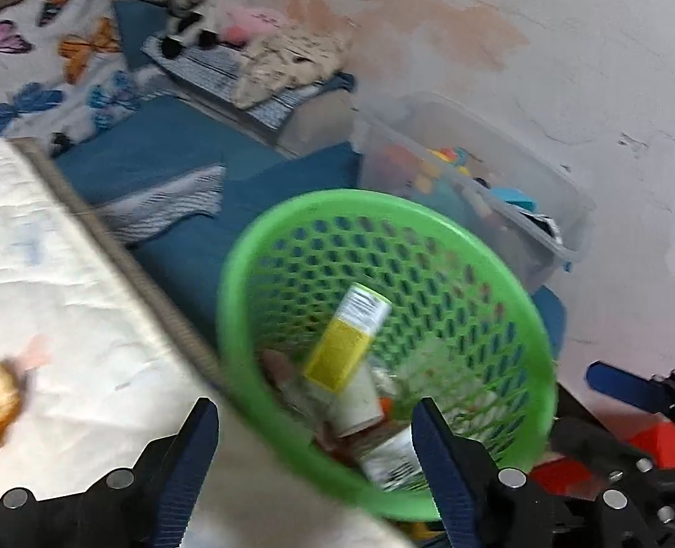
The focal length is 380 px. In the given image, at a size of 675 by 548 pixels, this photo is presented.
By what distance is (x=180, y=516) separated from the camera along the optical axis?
0.069m

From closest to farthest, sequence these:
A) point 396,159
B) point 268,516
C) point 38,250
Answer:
point 268,516 → point 38,250 → point 396,159

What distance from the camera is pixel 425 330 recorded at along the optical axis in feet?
1.356

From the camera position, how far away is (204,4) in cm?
88.3

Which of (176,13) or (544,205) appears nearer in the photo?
(544,205)

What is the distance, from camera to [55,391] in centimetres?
16.6

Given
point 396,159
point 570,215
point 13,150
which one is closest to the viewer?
point 13,150

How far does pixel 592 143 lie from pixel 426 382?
24.95 inches

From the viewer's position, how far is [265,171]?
33.73 inches

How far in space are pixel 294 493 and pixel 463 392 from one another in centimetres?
24.8

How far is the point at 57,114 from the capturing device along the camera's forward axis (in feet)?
2.421

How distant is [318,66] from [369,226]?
65.1 cm

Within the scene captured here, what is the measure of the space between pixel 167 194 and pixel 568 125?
0.857 m

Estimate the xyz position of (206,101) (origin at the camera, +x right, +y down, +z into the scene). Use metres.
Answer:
(-0.373, -0.517, 0.990)

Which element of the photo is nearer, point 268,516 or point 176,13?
point 268,516

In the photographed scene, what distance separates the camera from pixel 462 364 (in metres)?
0.374

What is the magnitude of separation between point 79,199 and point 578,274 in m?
0.959

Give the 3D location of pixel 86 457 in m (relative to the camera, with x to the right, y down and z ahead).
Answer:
(-0.130, 0.093, 0.149)

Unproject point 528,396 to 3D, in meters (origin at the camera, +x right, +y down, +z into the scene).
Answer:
(0.160, 0.097, 0.275)

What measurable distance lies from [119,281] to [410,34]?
33.84 inches

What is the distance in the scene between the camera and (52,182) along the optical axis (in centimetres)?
28.6

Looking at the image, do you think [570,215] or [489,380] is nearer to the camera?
[489,380]

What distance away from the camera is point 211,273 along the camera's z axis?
2.054 feet
